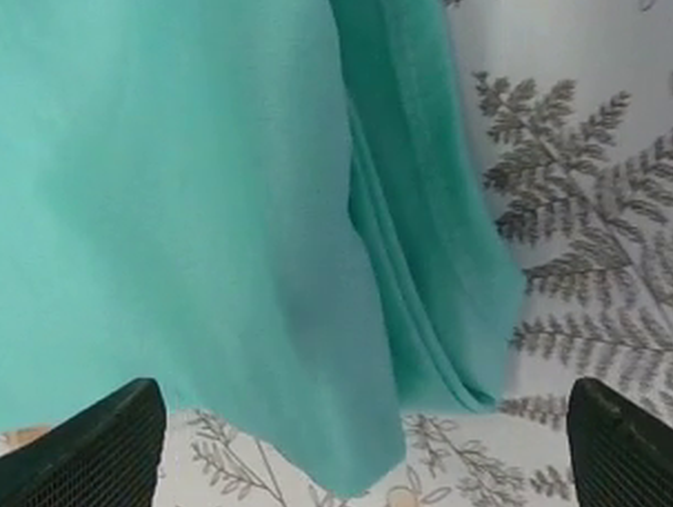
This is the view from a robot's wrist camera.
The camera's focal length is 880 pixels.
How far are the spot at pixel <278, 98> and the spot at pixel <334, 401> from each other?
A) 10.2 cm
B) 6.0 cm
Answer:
B
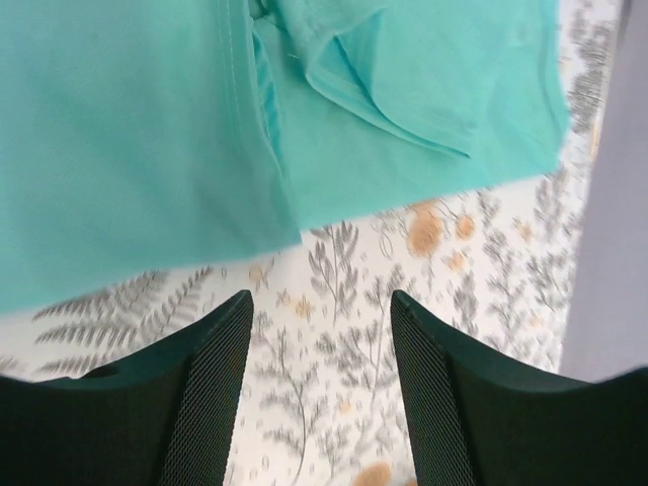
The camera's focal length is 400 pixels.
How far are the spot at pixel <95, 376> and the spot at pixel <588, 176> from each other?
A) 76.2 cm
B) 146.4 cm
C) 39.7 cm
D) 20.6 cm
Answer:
C
